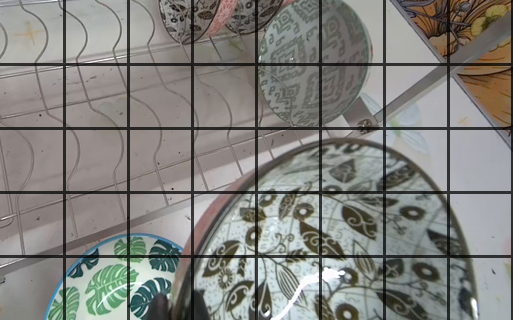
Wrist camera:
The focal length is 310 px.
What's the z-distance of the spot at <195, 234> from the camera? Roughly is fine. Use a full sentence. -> In camera coordinates, the spot at <195, 234> has a depth of 10 cm.
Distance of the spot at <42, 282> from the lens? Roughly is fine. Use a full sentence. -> In this image, the depth of the spot at <42, 282> is roughly 22 cm.
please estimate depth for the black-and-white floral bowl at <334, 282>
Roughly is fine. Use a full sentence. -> The black-and-white floral bowl at <334, 282> sits 16 cm from the camera.
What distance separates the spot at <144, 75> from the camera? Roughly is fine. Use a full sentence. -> The camera depth at the spot at <144, 75> is 33 cm.
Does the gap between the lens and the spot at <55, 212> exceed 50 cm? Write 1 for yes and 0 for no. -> 0
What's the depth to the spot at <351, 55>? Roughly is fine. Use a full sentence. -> The z-distance from the camera to the spot at <351, 55> is 29 cm.
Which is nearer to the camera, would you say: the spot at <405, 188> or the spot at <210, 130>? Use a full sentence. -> Depth-wise, of the spot at <405, 188> and the spot at <210, 130>, the nearer is the spot at <405, 188>.
